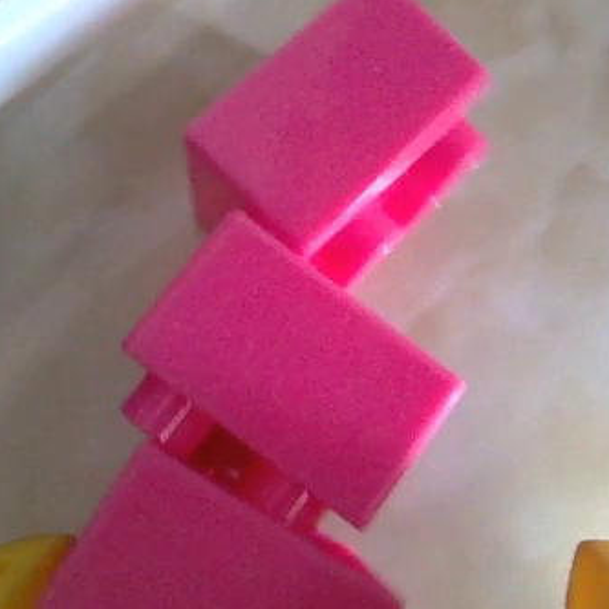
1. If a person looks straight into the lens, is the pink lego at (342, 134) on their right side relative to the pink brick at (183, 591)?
no
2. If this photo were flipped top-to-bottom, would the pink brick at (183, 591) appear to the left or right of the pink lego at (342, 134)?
left
